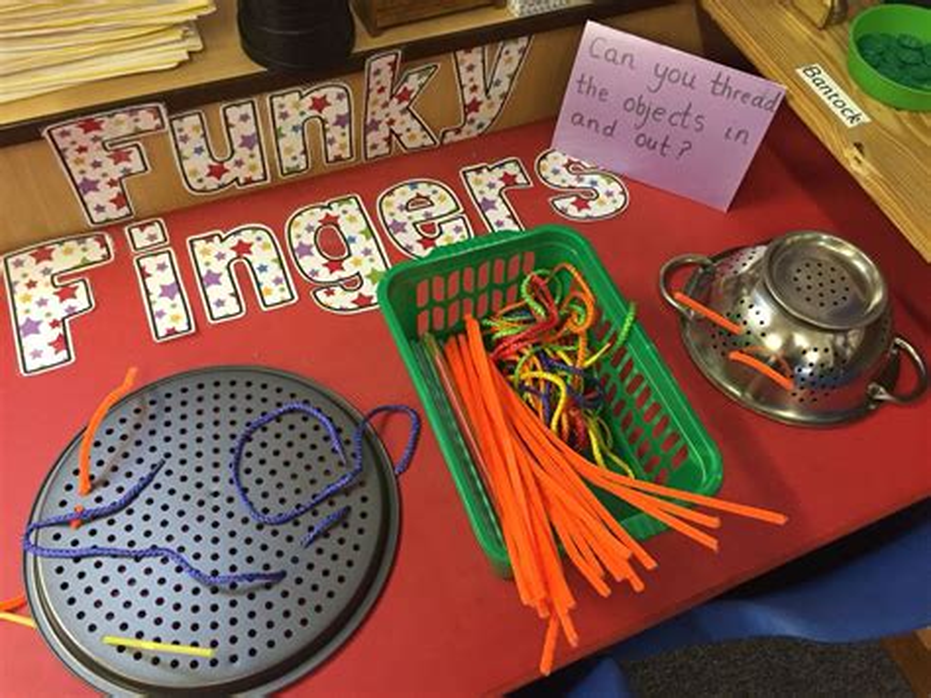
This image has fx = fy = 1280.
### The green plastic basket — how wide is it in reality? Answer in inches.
8.6 in

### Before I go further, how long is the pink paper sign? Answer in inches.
7.2 in

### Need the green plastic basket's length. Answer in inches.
12.7 in

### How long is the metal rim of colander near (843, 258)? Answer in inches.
4.4 in

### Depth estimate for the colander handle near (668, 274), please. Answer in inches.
45.8 in

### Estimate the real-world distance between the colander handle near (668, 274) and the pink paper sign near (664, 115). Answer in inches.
5.8 in

